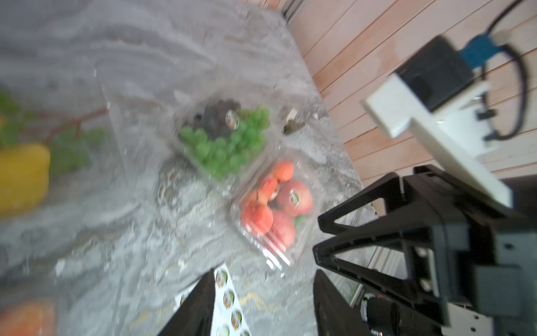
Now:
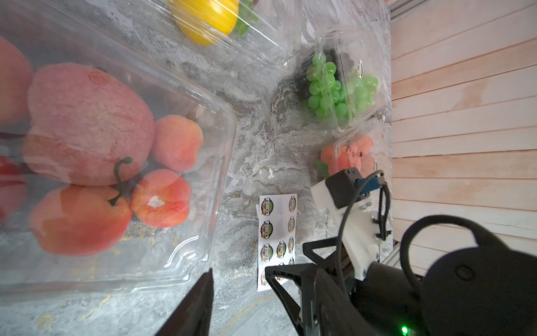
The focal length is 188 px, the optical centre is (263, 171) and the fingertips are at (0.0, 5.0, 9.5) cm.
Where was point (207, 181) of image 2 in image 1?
[96, 327]
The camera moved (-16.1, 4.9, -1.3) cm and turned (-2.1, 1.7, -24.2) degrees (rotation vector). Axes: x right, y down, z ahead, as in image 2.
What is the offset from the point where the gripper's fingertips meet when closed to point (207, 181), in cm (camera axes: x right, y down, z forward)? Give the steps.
Match in image 1: (96, 327)
Lens distortion: small
Corrected for the turn = (96, 327) rotated by (2.1, -1.7, 24.2) degrees = (41, 238)
Shift in x = 41 - 207 = -166 px
Pixels from centre = 41 - 263 = -222 px
Depth = (focal length * move right - pixels from centre * move ahead) / shift = (188 * (-16.1) - (-222) * (-1.3)) / (-166) = (-3026.8 - 288.6) / (-166) = -3315.4 / (-166) = 20.0 cm
Right of the camera = (x - centre x) * depth / focal length = (207 - 263) * 20.0 / 188 = -6.0 cm
Down from the camera = (y - centre y) * depth / focal length = (181 - 171) * 20.0 / 188 = 1.1 cm
From the fingertips = (right, down, depth) - fingertips = (-6.0, 1.1, 20.0) - (0.0, 5.0, 9.5) = (-6.0, -3.9, 10.5) cm
Between the fingers? no
